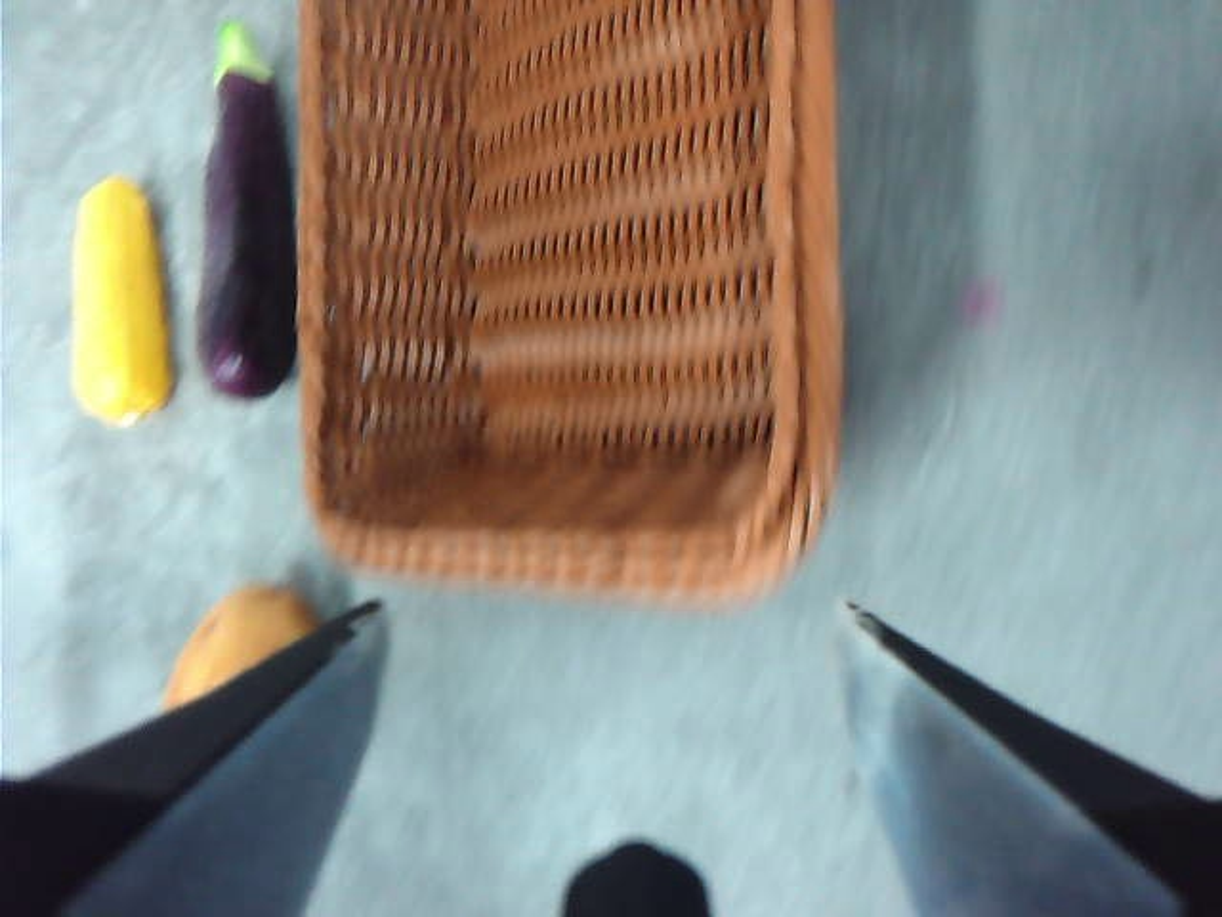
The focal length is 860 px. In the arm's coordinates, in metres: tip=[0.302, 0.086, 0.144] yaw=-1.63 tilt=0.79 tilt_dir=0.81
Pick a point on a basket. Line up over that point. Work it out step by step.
Basket: pixel (569, 316)
Where the gripper would land: (918, 595)
Gap right in the picture ≈ -0.110 m
Gap up in the picture ≈ 0.092 m
Picture right, in the arm's axes = (cos(yaw), sin(yaw)) = (cos(-1.63), sin(-1.63)) = (-0.059, -0.998)
Picture up, in the arm's axes = (-sin(yaw), cos(yaw)) = (0.998, -0.059)
Move = gap right * picture right + gap up * picture up = -0.110 * (-0.059, -0.998) + 0.092 * (0.998, -0.059) = (0.098, 0.104) m
Target = tip + move = (0.302, 0.086) + (0.098, 0.104) = (0.400, 0.190) m
Distance to move = sqrt(0.098^2 + 0.104^2) = 0.143 m
Lined up before the move (within 0.02 m)? 0.143 >= 0.02, so no
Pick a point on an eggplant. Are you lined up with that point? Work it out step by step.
Eggplant: pixel (249, 297)
Where the gripper would land: (918, 595)
Gap right in the picture ≈ -0.278 m
Gap up in the picture ≈ 0.120 m
Picture right, in the arm's axes = (cos(yaw), sin(yaw)) = (cos(-1.63), sin(-1.63)) = (-0.059, -0.998)
Picture up, in the arm's axes = (-sin(yaw), cos(yaw)) = (0.998, -0.059)
Move = gap right * picture right + gap up * picture up = -0.278 * (-0.059, -0.998) + 0.120 * (0.998, -0.059) = (0.136, 0.270) m
Target = tip + move = (0.302, 0.086) + (0.136, 0.270) = (0.438, 0.356) m
Distance to move = sqrt(0.136^2 + 0.270^2) = 0.302 m
Lined up (within 0.02 m)? 0.302 >= 0.02, so no
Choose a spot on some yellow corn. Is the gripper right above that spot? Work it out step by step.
Yellow corn: pixel (121, 342)
Where the gripper would land: (918, 595)
Gap right in the picture ≈ -0.394 m
Gap up in the picture ≈ 0.114 m
Picture right, in the arm's axes = (cos(yaw), sin(yaw)) = (cos(-1.63), sin(-1.63)) = (-0.059, -0.998)
Picture up, in the arm's axes = (-sin(yaw), cos(yaw)) = (0.998, -0.059)
Move = gap right * picture right + gap up * picture up = -0.394 * (-0.059, -0.998) + 0.114 * (0.998, -0.059) = (0.137, 0.386) m
Target = tip + move = (0.302, 0.086) + (0.137, 0.386) = (0.439, 0.472) m
Distance to move = sqrt(0.137^2 + 0.386^2) = 0.410 m
Lined up (within 0.02 m)? 0.410 >= 0.02, so no
